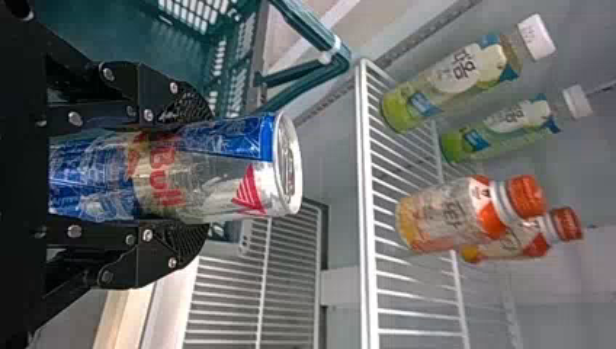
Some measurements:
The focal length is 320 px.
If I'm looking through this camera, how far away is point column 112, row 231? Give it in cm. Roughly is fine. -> 12 centimetres
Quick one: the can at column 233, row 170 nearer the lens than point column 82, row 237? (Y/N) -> N
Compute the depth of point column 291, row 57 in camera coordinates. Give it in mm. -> 477 millimetres
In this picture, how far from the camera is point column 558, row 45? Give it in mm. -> 407 millimetres
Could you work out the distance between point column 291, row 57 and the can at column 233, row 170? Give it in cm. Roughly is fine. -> 38 centimetres
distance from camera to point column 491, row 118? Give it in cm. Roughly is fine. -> 43 centimetres
